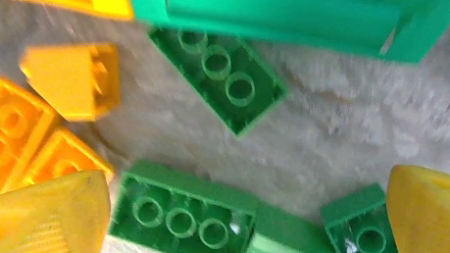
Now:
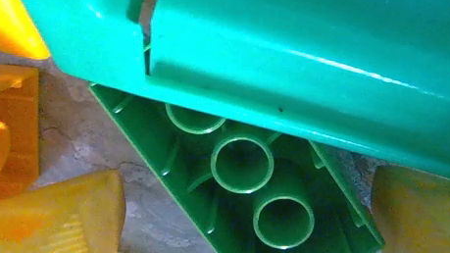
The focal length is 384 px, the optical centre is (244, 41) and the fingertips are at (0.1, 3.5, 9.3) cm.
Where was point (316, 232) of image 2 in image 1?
[257, 95]
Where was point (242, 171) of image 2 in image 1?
[217, 68]
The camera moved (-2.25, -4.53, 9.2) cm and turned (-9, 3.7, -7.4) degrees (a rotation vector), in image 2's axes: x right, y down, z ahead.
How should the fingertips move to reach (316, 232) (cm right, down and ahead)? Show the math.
Same point in image 1: (257, 95)
Lens distortion: small
Corrected for the turn = (257, 95) rotated by (9, -3.7, 7.4) degrees = (229, 34)
Disparity in y = 34 - 232 = -198 px
Pixels from centre = 34 - 41 = -7 px
Depth = (focal length * move down - pixels from centre * move ahead) / disparity = (384 * (-4.53) - (-7) * 9.2) / (-198) = (-1739.52 - (-64.4)) / (-198) = -1675.12 / (-198) = 8.5 cm
Right of the camera = (x - centre x) * depth / focal length = (316 - 244) * 8.5 / 384 = 1.6 cm
Down from the camera = (y - centre y) * depth / focal length = (232 - 41) * 8.5 / 384 = 4.2 cm
From the fingertips = (right, down, depth) - fingertips = (1.6, 4.2, 8.5) - (0.1, 3.5, 9.3) = (1.5, 0.7, -0.8) cm
Between the fingers? yes
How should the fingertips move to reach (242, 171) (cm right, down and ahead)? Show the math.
Same point in image 1: (217, 68)
Lens distortion: small
Corrected for the turn = (217, 68) rotated by (9, -3.7, 7.4) degrees = (192, 2)
Disparity in y = 2 - 171 = -169 px
Pixels from centre = 2 - 41 = -39 px
Depth = (focal length * move down - pixels from centre * move ahead) / disparity = (384 * (-4.53) - (-39) * 9.2) / (-169) = (-1739.52 - (-358.8)) / (-169) = -1380.72 / (-169) = 8.2 cm
Right of the camera = (x - centre x) * depth / focal length = (242 - 244) * 8.2 / 384 = 0.0 cm
Down from the camera = (y - centre y) * depth / focal length = (171 - 41) * 8.2 / 384 = 2.8 cm
From the fingertips = (right, down, depth) - fingertips = (0.0, 2.8, 8.2) - (0.1, 3.5, 9.3) = (-0.1, -0.7, -1.1) cm
Between the fingers? maybe
